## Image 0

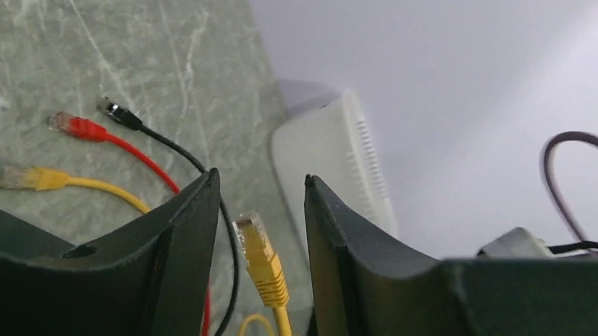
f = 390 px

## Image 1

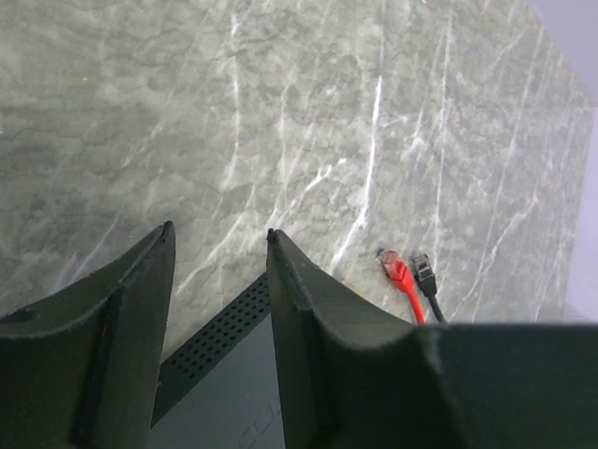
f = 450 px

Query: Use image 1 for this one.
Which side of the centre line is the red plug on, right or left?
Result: Right.
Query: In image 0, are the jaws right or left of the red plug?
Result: Right.
